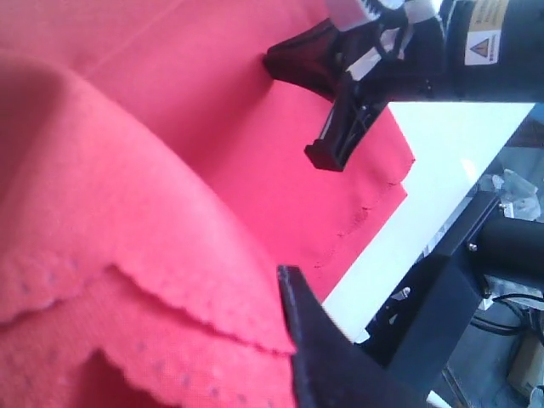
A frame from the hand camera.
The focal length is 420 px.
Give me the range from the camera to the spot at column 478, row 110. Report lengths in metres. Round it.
Its depth is about 0.50 metres.
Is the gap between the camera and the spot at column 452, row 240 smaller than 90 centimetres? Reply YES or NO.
YES.
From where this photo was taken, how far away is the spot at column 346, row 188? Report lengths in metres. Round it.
Maybe 0.38 metres.
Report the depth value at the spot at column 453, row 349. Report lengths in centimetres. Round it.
54 centimetres from the camera.
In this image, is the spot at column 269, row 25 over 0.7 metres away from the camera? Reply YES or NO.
NO.
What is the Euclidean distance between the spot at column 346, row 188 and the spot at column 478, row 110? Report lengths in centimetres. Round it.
Roughly 23 centimetres in a straight line.
